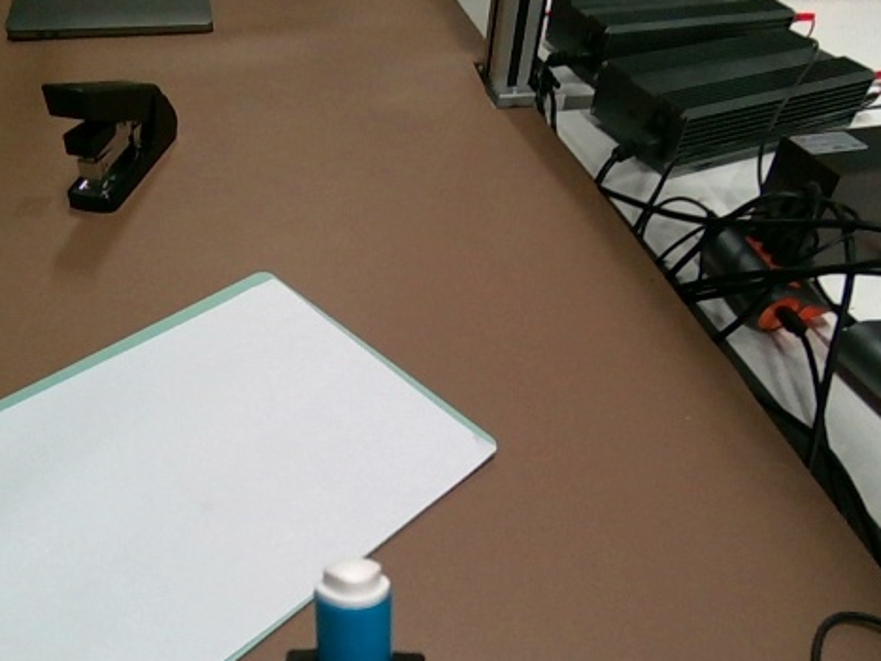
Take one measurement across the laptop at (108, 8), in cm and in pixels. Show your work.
Actual span ~ 21.3 cm
Endpoints: (10, 8), (210, 8)
Apparent span = 210 - 10 = 200 px
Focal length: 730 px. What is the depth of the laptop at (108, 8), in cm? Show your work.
Depth = focal length * actual span / apparent span = 730 * 21.3 / 200 = 77.7 cm
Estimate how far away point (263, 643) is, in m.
0.33
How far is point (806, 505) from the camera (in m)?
0.41
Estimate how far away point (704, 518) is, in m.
0.40
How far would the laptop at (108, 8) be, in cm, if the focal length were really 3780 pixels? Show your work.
Depth = focal length * actual span / apparent span = 3780 * 21.3 / 200 = 402.6 cm
